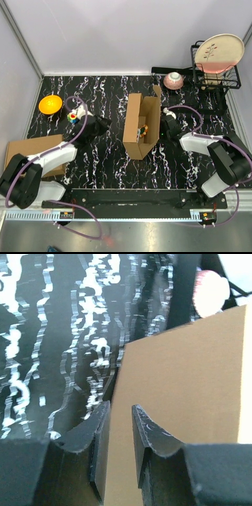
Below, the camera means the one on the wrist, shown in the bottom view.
Operator: If I'm looking through this camera, how far away is the box wall at (192, 374)?
Robot: 0.212 m.
Operator: Guess how far the spot at pixel (183, 360) is from the lens.
Robot: 0.228 m.
Operator: distance camera the spot at pixel (27, 268)
Robot: 0.216 m.
